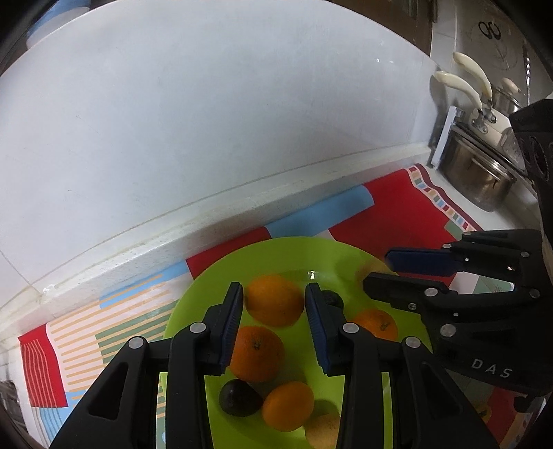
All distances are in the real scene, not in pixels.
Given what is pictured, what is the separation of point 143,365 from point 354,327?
0.08 meters

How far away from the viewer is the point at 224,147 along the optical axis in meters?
0.16

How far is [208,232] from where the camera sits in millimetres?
190

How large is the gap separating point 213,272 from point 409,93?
1.198 ft

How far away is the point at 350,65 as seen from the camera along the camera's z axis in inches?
6.12

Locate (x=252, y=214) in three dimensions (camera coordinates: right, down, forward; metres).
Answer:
(-0.021, -0.019, 0.206)

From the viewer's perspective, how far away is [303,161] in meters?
0.22

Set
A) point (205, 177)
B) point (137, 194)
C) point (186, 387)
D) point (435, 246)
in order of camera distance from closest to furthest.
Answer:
1. point (186, 387)
2. point (137, 194)
3. point (205, 177)
4. point (435, 246)

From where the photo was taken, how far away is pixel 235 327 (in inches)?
3.65

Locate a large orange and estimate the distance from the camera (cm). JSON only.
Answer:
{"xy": [275, 299], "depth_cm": 10.6}

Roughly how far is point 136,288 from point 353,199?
10.52 inches

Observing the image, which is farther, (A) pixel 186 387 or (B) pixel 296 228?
(B) pixel 296 228

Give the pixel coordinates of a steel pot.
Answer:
(477, 173)

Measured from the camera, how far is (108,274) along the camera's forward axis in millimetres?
150

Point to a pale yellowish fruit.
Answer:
(323, 432)

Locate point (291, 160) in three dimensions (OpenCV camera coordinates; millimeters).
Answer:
(18, -76, 208)

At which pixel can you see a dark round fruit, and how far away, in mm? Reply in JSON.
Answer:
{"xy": [238, 397], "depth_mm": 104}

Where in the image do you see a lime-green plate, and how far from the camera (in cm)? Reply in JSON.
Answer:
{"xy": [194, 301], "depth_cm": 15.8}

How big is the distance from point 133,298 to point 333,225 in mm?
226

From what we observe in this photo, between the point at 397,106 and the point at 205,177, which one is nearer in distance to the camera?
the point at 205,177

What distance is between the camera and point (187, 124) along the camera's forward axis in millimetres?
130

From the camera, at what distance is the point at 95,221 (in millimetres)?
130
